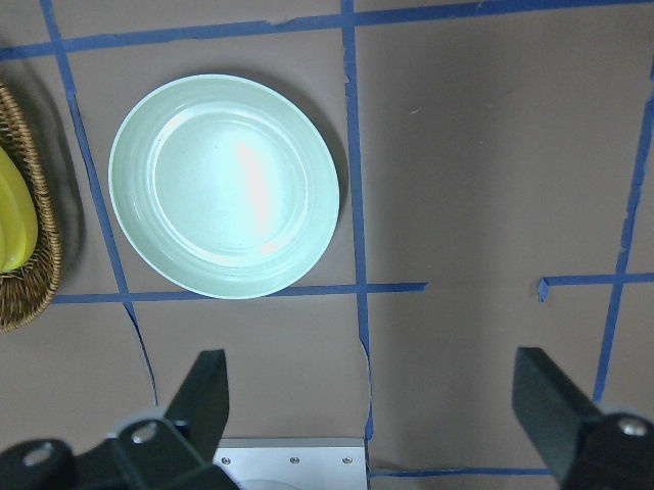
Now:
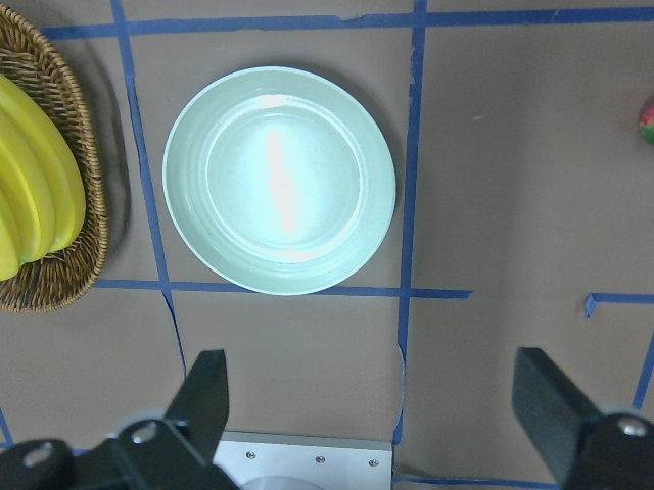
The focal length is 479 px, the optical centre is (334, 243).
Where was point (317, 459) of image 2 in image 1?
[291, 460]
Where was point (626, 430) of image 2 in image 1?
on the gripper
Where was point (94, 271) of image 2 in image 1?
[50, 287]
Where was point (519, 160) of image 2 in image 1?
[459, 151]
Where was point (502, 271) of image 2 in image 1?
[454, 261]
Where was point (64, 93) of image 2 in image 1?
[7, 113]
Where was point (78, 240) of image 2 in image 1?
[34, 258]
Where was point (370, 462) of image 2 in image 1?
[344, 460]
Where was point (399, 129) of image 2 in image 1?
[338, 127]
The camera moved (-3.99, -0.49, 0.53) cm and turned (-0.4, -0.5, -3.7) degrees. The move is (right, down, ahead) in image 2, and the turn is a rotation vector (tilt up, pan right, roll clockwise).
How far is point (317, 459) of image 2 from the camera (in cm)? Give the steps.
In image 1: (291, 460)
Lens distortion: small
Without the rotation = (291, 460) rotated by (0.4, 0.5, 3.7) degrees = (282, 453)
Parallax in x = 282 - 317 = -35 px
Pixels from centre = 282 - 334 = -52 px
Depth = (focal length * move right - pixels from centre * move ahead) / parallax = (479 * (-3.99) - (-52) * 0.53) / (-35) = (-1911.21 - (-27.56)) / (-35) = -1883.65 / (-35) = 53.8 cm
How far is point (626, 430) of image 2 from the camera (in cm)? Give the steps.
In image 1: it moves with the camera, so can't triangulate
Estimated depth ≈ 9.7 cm
